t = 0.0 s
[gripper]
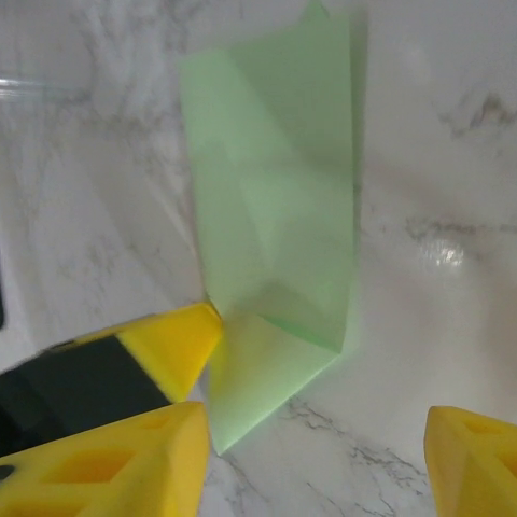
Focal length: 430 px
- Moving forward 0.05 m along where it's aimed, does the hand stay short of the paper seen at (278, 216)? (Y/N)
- Y.
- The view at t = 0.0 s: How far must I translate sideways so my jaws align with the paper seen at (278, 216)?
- Left by 0.015 m.
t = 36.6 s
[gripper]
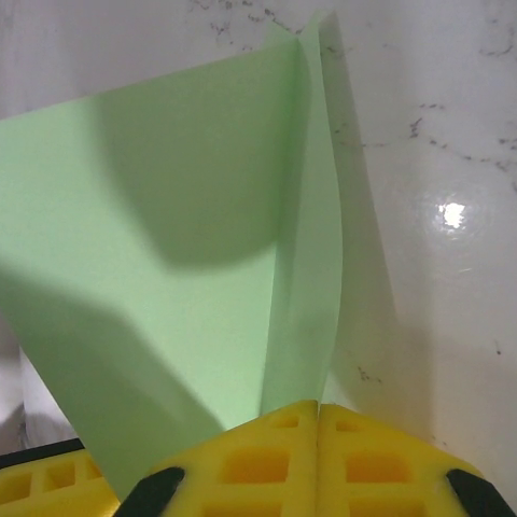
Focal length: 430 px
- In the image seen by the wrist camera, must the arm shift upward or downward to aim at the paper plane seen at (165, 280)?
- Up.
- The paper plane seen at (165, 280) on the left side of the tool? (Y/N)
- Y.
